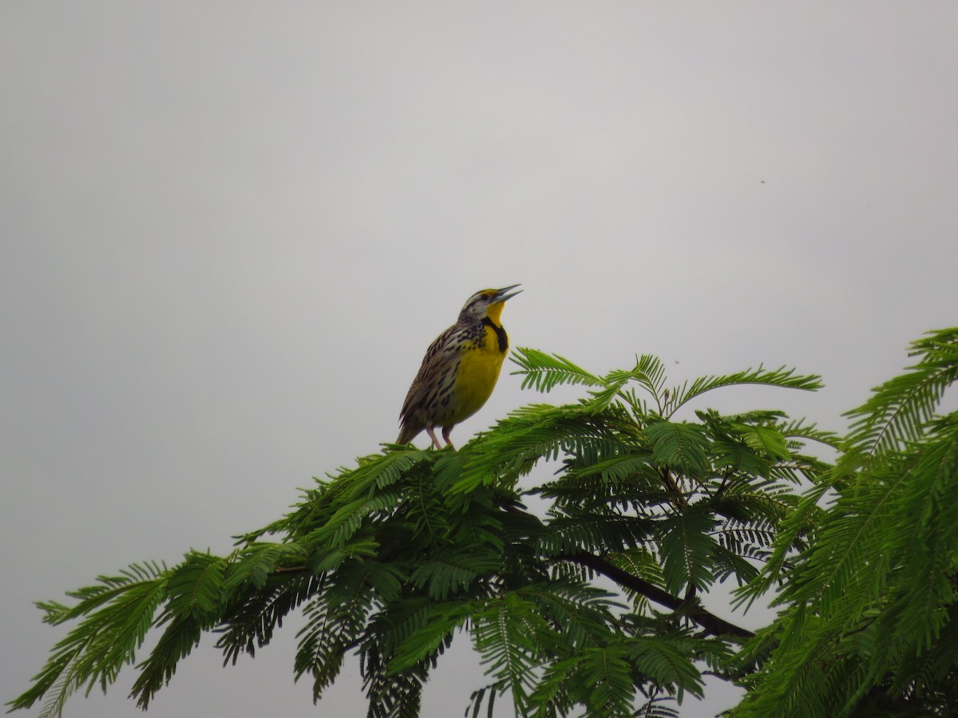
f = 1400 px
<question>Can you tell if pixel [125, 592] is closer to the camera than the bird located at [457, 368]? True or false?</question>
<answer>True.</answer>
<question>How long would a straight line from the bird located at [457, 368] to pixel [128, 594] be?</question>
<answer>21.3 inches.</answer>
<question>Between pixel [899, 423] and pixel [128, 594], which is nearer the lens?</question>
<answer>Pixel [899, 423].</answer>
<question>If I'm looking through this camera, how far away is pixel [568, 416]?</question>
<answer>33.2 inches.</answer>
